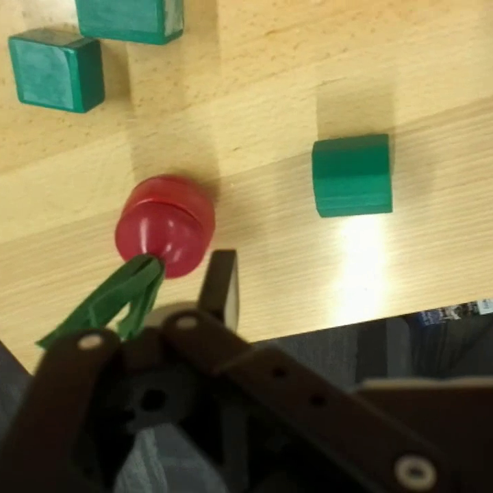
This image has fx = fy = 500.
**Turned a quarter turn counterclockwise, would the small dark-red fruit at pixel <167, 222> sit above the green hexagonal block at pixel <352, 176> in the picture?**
No

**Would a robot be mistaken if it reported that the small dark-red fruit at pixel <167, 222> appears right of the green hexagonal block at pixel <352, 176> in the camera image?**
Yes

